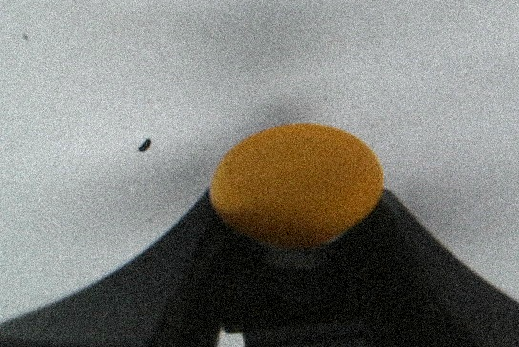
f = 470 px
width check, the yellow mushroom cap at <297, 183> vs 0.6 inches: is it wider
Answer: Yes.
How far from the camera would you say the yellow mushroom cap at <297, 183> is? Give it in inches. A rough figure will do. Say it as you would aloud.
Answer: Four inches.
